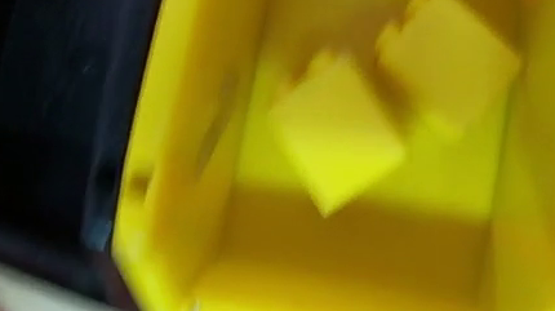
Lit by the same flash from equal distance, which of the yellow lego near (340, 137) or the yellow bin near (267, 183) would block more of the light?
Answer: the yellow bin
If your backpack had only a little room left, which would be easier to squeeze in: the yellow lego near (340, 137) or the yellow bin near (267, 183)?
Answer: the yellow lego
